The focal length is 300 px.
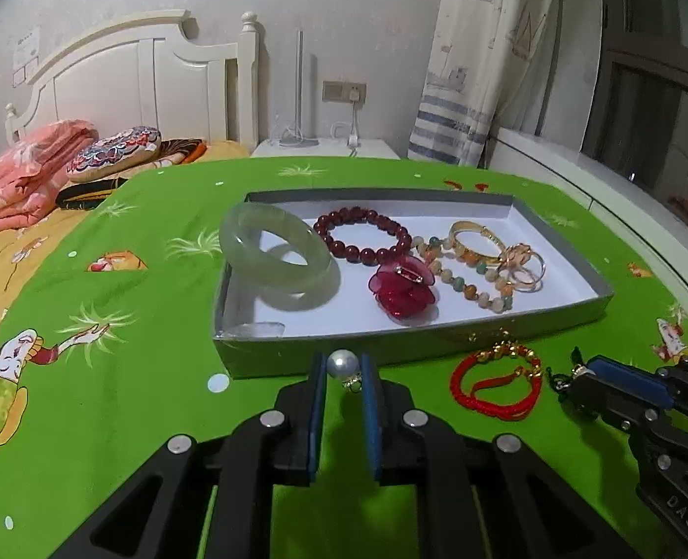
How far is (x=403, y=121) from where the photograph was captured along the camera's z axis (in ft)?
3.840

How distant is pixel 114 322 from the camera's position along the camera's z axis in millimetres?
168

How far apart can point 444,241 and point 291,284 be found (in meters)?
0.131

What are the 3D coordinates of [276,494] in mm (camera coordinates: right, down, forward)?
(-29, 92, 105)

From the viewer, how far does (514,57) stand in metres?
0.542

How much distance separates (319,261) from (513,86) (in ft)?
2.655

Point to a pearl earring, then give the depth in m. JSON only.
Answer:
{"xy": [342, 363], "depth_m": 0.122}

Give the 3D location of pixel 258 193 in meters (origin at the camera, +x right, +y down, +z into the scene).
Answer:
(-0.077, -0.077, 0.259)

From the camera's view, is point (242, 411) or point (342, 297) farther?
point (342, 297)

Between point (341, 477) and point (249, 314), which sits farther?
point (249, 314)

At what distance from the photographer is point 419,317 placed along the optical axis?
0.191 meters

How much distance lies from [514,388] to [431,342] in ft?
0.207

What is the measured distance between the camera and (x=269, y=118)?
1107 mm

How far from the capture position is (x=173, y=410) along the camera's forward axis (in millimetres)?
130

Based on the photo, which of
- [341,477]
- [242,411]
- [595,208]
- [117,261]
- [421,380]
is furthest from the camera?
[595,208]

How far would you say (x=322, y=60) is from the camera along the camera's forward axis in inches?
38.59

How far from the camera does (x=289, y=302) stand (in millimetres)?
195

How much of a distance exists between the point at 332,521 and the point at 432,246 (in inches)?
8.04
